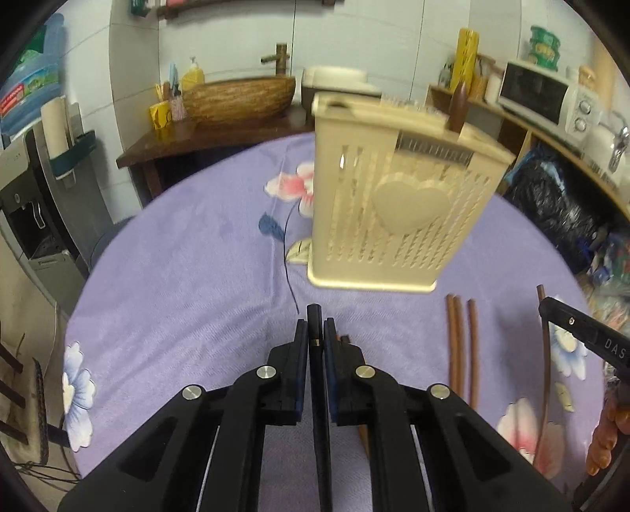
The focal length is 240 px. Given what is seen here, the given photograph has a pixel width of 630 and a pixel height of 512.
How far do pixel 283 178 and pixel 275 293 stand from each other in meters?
0.209

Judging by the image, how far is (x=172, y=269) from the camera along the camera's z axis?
0.222 m

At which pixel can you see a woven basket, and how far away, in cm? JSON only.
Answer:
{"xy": [236, 99], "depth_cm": 51.8}

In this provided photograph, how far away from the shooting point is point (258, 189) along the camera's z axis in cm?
32.6

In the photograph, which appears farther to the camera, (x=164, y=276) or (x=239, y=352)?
(x=164, y=276)

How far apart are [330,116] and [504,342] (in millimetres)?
259

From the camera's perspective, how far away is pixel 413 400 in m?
0.067

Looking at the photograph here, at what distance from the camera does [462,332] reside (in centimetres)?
19.0

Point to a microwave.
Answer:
[540, 99]

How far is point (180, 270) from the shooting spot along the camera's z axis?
222 millimetres

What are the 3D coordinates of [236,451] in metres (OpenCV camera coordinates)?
(-0.019, 0.045, 0.043)

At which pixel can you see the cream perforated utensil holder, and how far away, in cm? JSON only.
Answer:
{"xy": [394, 205], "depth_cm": 15.2}

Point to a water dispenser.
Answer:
(28, 205)

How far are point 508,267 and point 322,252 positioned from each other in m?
0.275

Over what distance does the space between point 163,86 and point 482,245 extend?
119.0 centimetres

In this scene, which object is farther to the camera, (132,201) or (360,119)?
(132,201)

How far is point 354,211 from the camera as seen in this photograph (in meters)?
0.160

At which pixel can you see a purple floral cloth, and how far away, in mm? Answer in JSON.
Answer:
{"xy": [189, 268], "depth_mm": 224}

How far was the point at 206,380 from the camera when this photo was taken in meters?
0.154

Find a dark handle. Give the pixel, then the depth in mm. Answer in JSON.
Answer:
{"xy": [458, 106], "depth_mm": 141}

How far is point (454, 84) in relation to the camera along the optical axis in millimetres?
723

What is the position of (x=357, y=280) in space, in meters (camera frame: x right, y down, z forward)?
(0.039, 0.014, 0.220)

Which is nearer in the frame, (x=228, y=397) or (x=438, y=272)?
(x=228, y=397)
